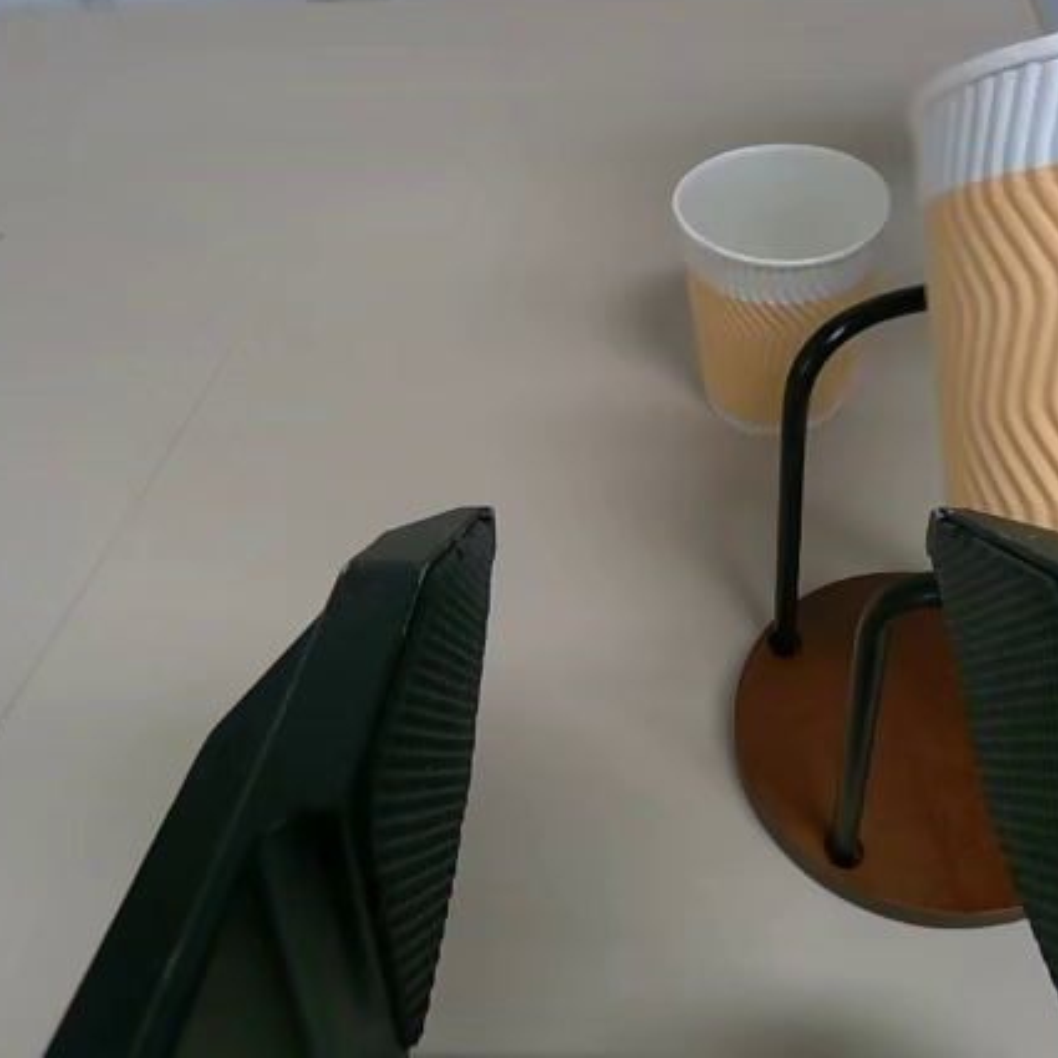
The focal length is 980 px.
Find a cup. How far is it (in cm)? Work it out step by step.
Pixel: (780, 222)
Opposite edges: (694, 301), (871, 270)
Size in pixels = √((871 - 694)² + (301 - 270)²) = 180 px
Real size ≈ 6.0 cm
Depth = focal length × real size / size in pixels = 980 × 6.0 / 180 = 32.7 cm
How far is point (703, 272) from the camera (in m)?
0.329
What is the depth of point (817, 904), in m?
0.253
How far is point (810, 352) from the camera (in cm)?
24.6
